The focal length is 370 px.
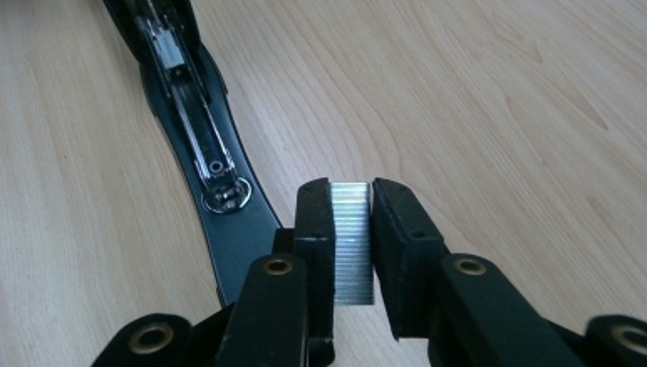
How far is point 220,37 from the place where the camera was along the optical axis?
288 mm

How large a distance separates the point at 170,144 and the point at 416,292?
21.6 centimetres

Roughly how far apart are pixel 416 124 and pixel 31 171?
26.1 centimetres

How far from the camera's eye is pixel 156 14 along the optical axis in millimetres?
234

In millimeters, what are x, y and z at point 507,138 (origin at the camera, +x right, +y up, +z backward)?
(132, 33, -263)

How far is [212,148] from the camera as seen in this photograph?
0.720ft

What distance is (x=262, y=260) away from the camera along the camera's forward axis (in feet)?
0.240

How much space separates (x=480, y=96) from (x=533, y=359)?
0.858 feet

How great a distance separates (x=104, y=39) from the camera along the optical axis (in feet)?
0.924

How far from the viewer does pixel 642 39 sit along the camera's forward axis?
12.25 inches

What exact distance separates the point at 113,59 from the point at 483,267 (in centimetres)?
30.0

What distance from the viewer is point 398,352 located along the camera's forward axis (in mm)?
200

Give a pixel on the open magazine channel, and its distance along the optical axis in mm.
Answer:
[191,111], 220 mm

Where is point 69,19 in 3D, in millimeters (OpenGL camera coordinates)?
(-204, 132, -289)

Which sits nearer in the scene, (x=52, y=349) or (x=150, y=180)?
(x=52, y=349)

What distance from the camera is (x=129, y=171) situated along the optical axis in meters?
0.236

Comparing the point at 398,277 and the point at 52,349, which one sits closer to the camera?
the point at 398,277

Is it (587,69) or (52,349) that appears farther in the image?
(587,69)
